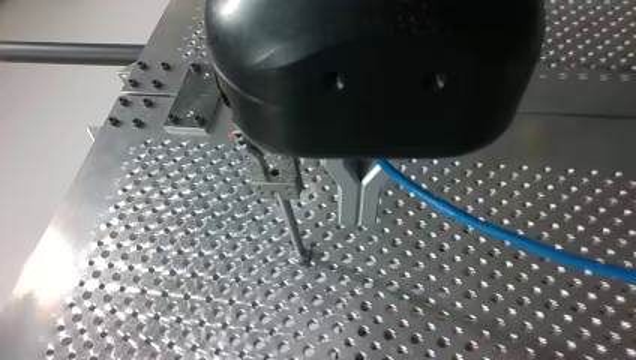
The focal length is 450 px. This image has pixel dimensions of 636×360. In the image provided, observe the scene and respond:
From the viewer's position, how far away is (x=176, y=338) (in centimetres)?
37.0

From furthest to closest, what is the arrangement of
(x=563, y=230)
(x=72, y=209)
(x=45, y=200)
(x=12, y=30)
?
(x=12, y=30), (x=45, y=200), (x=72, y=209), (x=563, y=230)

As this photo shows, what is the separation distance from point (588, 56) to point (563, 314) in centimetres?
29.9

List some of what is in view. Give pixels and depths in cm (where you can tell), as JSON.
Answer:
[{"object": "blue cable", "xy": [497, 228]}, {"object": "clip", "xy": [273, 179], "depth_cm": 29.5}]

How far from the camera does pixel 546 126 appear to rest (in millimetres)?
447

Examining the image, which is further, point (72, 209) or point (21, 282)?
point (72, 209)

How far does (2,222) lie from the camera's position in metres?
1.37

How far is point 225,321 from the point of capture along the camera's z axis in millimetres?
373

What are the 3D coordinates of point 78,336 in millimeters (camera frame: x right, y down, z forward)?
(-202, 118, 378)

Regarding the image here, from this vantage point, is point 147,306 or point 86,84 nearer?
point 147,306

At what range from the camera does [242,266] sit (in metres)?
0.40

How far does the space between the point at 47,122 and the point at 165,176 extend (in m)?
1.37

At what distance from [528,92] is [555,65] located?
51mm

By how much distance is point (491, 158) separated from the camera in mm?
434

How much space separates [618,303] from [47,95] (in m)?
1.82

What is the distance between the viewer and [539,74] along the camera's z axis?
1.597ft

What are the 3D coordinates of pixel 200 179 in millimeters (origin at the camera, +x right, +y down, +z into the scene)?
(-123, -15, 456)

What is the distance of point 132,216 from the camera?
0.44 m
